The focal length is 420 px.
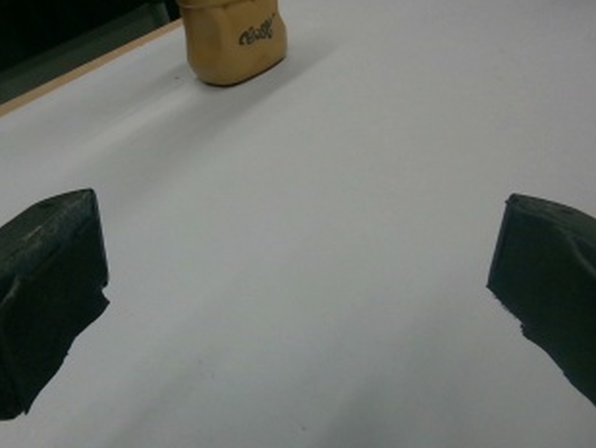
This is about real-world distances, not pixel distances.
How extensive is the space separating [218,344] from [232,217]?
7.5cm

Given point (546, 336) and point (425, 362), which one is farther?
point (425, 362)

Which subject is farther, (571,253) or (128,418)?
(128,418)

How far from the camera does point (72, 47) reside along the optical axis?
5.255ft

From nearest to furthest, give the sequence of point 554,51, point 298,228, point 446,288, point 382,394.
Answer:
point 382,394
point 446,288
point 298,228
point 554,51

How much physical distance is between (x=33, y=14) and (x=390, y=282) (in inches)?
73.77

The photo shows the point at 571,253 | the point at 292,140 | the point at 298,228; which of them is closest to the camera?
the point at 571,253

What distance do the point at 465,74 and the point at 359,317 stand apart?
8.13 inches

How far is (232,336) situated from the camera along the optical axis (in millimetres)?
162

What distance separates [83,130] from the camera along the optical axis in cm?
32.3

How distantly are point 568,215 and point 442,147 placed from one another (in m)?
0.157

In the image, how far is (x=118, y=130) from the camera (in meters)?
0.313

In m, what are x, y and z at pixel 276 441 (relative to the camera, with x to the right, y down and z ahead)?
(-0.007, 0.069, 0.132)

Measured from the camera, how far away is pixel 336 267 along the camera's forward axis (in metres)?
0.182

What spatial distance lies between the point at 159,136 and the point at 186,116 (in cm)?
2.8

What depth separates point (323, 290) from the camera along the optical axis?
0.569 feet

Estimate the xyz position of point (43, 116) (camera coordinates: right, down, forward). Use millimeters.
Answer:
(-229, -96, 359)

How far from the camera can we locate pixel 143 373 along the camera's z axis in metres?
0.155

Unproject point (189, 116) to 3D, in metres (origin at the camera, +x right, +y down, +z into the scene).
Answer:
(-0.081, -0.080, 0.309)

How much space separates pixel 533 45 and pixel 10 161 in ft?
1.285

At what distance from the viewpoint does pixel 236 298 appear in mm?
177

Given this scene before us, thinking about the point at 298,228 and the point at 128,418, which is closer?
the point at 128,418

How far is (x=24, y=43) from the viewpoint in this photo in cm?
150.4
